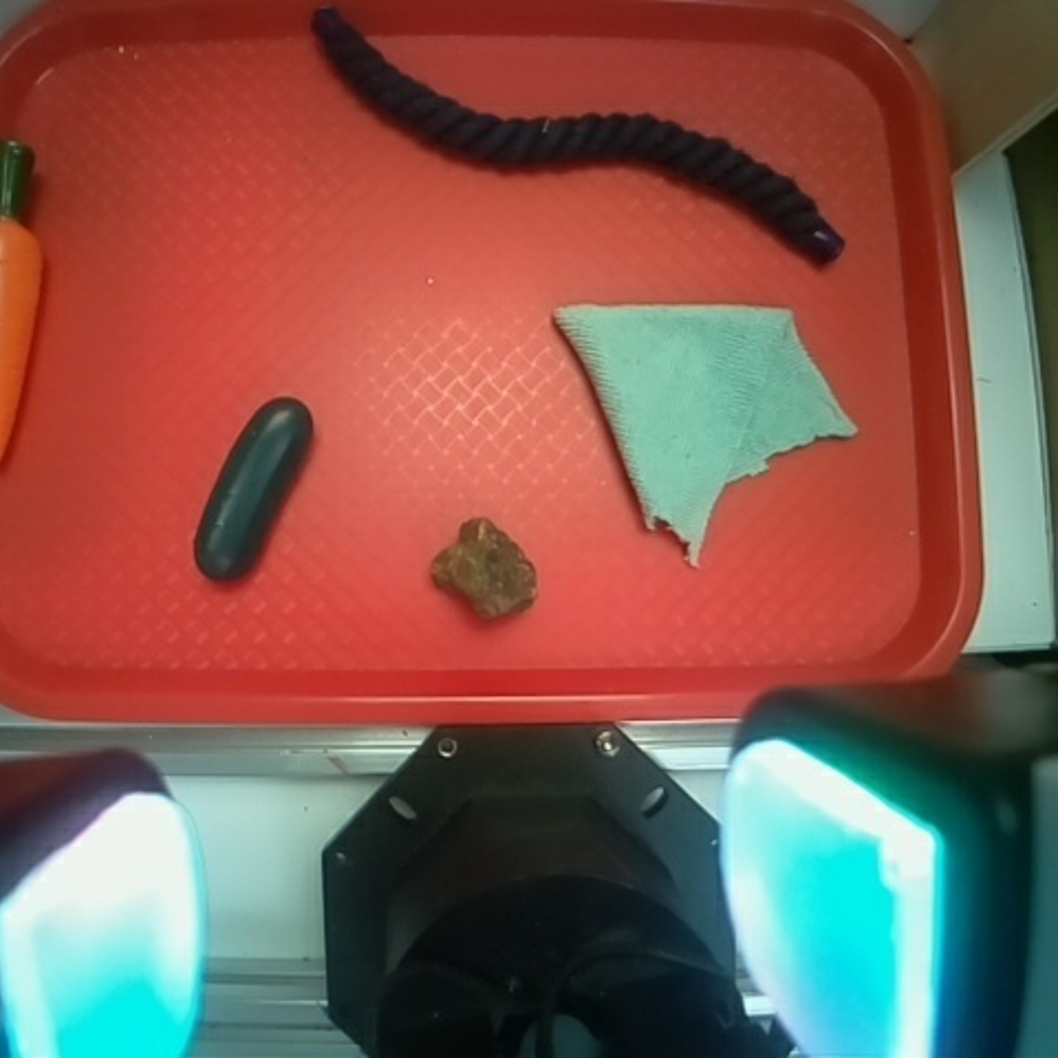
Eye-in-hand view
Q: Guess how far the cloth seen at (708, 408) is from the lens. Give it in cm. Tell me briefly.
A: The z-distance from the camera to the cloth seen at (708, 408) is 28.7 cm.
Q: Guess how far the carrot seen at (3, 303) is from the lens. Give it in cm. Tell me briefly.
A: The z-distance from the camera to the carrot seen at (3, 303) is 26.6 cm.
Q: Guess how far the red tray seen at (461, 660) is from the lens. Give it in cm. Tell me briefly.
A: The z-distance from the camera to the red tray seen at (461, 660) is 28.3 cm.
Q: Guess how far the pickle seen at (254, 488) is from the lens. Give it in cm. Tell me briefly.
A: The z-distance from the camera to the pickle seen at (254, 488) is 26.7 cm.
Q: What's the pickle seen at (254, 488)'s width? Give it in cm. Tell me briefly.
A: The real width of the pickle seen at (254, 488) is roughly 2.5 cm.
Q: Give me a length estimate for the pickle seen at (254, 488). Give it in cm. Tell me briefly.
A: At full length, the pickle seen at (254, 488) measures close to 7.4 cm.
